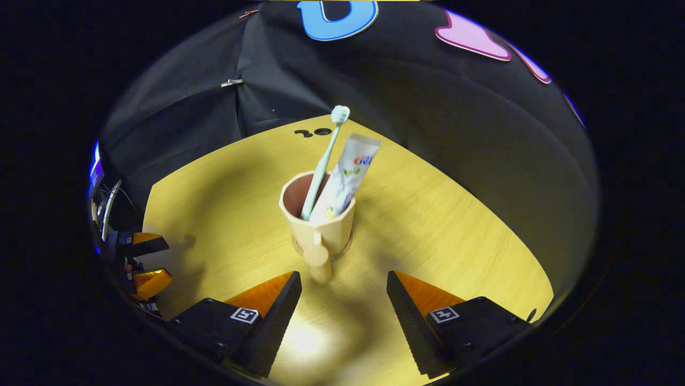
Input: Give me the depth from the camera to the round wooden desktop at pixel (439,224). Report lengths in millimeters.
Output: Maybe 253 mm.
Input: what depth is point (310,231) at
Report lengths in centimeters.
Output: Maybe 15.1 cm.
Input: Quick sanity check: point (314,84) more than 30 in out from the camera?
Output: no
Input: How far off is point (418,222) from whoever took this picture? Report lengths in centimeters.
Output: It's roughly 25.8 cm from the lens.
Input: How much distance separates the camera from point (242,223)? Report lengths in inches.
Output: 10.1 in, roughly.
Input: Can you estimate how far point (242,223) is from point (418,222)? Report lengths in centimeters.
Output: Estimated: 29.2 cm.
